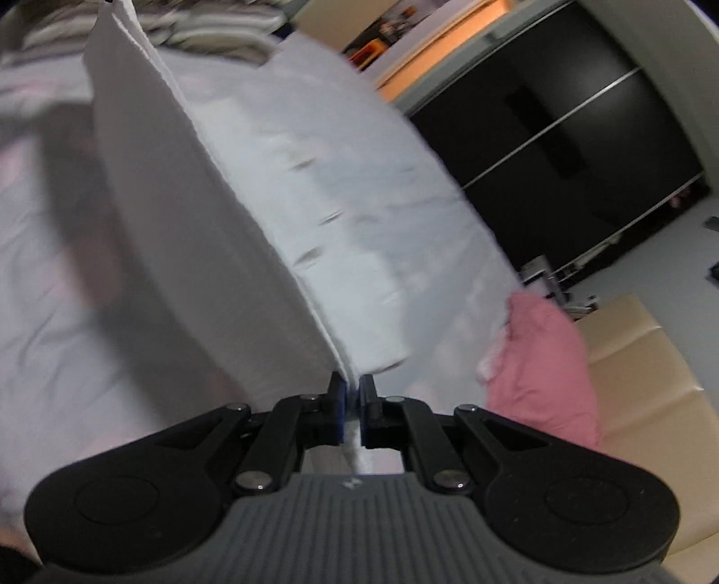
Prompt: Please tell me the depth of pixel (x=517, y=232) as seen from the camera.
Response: Approximately 235.7cm.

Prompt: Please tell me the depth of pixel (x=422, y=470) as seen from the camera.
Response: Approximately 5.9cm.

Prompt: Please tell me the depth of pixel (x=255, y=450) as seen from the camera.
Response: Approximately 6.5cm.

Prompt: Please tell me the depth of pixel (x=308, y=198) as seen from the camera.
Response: Approximately 54.7cm.

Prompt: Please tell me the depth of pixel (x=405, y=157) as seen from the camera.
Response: Approximately 115.0cm.

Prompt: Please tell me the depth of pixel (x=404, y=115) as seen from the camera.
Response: Approximately 244.2cm.

